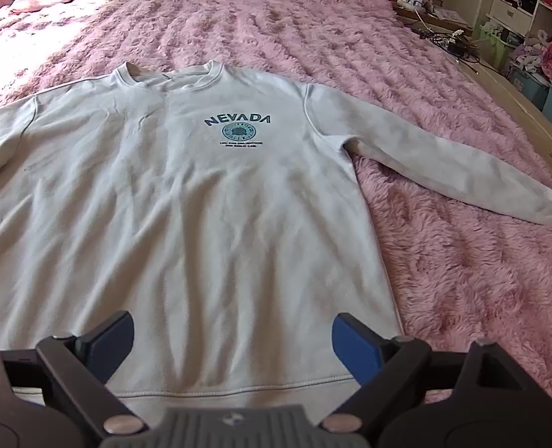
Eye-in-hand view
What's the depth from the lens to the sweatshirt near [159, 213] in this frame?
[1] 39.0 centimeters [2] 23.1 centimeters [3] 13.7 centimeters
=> 1
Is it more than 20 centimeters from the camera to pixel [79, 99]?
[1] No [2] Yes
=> 2
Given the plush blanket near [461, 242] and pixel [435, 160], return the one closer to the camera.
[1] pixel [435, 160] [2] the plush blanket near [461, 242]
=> 2
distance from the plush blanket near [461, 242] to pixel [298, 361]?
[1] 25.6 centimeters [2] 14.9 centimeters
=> 1
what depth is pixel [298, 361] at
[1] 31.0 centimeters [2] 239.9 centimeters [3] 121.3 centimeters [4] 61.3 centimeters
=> 1
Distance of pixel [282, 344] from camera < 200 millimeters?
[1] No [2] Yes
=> 1
